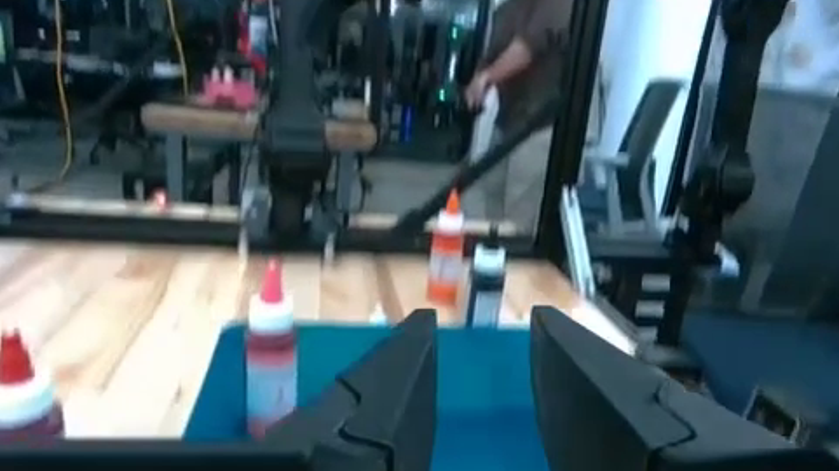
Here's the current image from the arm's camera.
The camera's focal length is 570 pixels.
The TCP must translate sideways to align with the cap at (11, 360), by 20 cm to the left.
The pink bottle at (271, 330) is positioned to the gripper's left.
The gripper's remaining advance to be level with the cap at (11, 360) is 12 cm.
